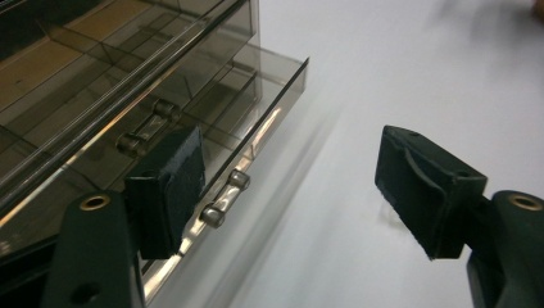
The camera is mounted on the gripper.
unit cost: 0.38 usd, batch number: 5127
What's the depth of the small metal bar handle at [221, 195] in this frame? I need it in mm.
151 mm
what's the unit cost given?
the unit cost is 0.38 usd.
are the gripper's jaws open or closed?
open
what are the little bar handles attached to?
the fronts of the clear drawers
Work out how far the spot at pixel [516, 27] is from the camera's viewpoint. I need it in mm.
337 mm
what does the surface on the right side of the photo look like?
it's a plain, smooth, pale whitish-grey surface.
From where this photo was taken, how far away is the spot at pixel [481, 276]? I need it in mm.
67 mm
